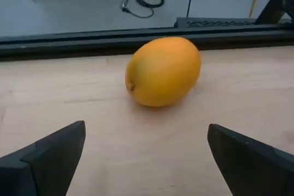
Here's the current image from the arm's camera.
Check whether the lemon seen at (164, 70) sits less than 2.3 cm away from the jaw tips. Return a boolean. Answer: false
